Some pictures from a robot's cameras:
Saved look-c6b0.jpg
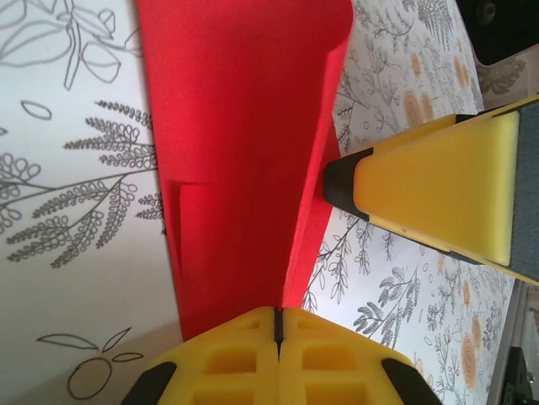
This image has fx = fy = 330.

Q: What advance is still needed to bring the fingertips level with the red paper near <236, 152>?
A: 2.8 cm.
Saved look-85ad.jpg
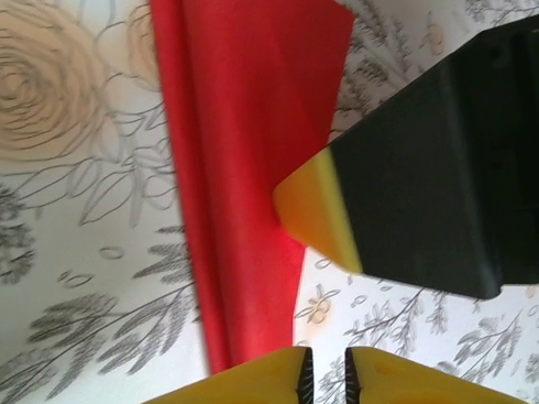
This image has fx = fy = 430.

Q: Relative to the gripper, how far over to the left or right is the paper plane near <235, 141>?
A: Left by 2.7 cm.
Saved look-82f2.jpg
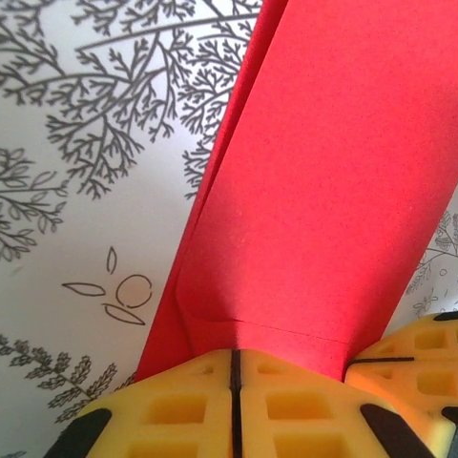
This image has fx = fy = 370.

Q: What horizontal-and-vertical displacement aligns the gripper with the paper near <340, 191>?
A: Right by 2.8 cm / up by 3.8 cm.
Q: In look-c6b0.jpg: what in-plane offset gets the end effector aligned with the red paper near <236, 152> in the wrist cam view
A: Left by 1.3 cm / up by 4.2 cm.
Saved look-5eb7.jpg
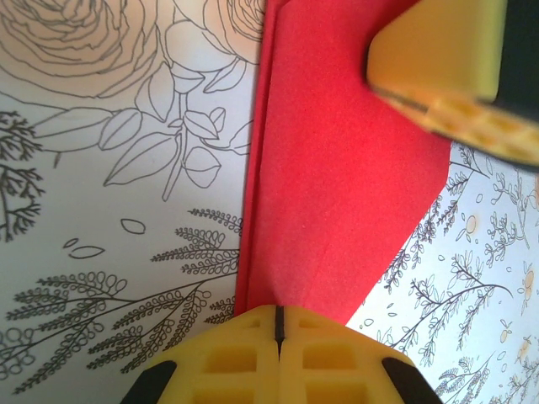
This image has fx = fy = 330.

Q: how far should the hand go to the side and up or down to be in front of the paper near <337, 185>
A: Right by 1.8 cm / up by 3.2 cm.
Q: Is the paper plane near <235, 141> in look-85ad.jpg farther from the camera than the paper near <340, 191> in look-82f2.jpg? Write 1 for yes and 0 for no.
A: 1
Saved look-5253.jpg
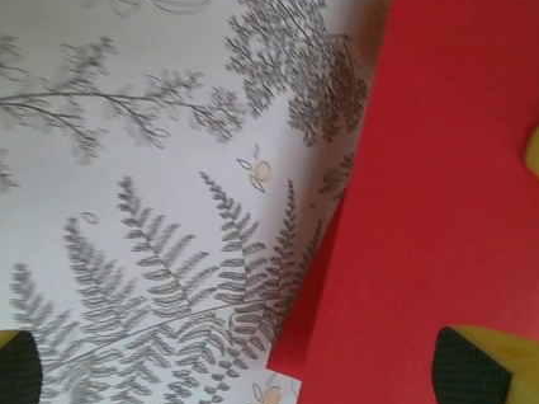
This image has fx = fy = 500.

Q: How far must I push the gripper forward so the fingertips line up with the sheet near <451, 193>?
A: 7.9 cm.
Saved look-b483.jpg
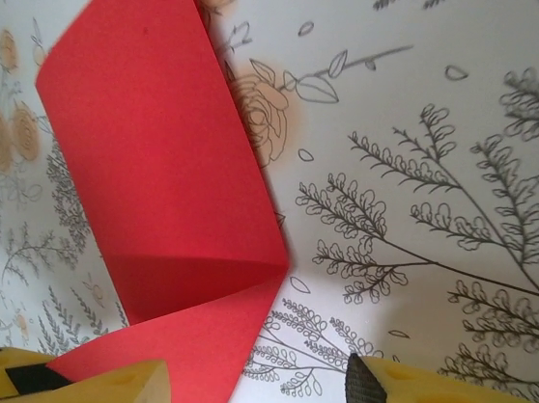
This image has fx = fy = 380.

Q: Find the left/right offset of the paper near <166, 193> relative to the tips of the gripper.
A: Left by 3.2 cm.
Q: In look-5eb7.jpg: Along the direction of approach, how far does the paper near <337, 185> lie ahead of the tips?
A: 2.5 cm.
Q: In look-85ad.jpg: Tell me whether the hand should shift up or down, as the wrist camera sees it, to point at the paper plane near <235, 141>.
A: Up.
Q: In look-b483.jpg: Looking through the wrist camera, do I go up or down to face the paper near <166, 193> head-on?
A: Up.
